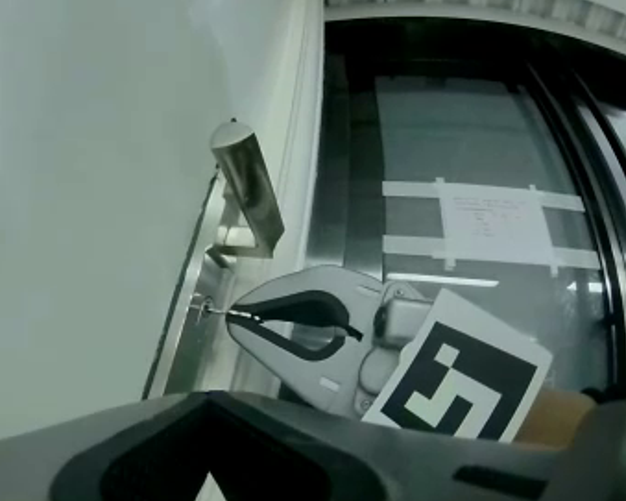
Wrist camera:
1. What distance is point <449, 141> from the camera at (cm)? No need to be exact. Reply in plain English.
Point <449, 141> lies at roughly 92 centimetres from the camera.
2. Between point <303, 276> and point <338, 257>, which is further from where the shot was taken? Reply in plain English.
Between point <338, 257> and point <303, 276>, the greater distance from the camera belongs to point <338, 257>.
3. Estimate how far from the lens point <6, 263> is. Report lengths in cm. No need to be exact. Reply in plain English.
In camera coordinates, point <6, 263> has a depth of 7 centimetres.
4. Point <194, 300> — depth (cm)? No need to be exact. Reply in plain English.
Along the camera's viewing axis, point <194, 300> is 20 centimetres out.
5. Which one is less deep in the scene, point <301, 13> or point <346, 13>? Reply in plain English.
Point <301, 13> and point <346, 13> differ in depth, and the closer of them is point <301, 13>.
6. Roughly how far is point <6, 263> from point <338, 257> in the actual scene (cm)? No need to be exact. Reply in plain English.
Point <338, 257> lies at a distance from point <6, 263> of about 62 centimetres.
7. For the log: distance between point <346, 13> and point <194, 300> (cm)? No need to be exact. Reply in plain English.
The straight-line distance between point <346, 13> and point <194, 300> is 153 centimetres.
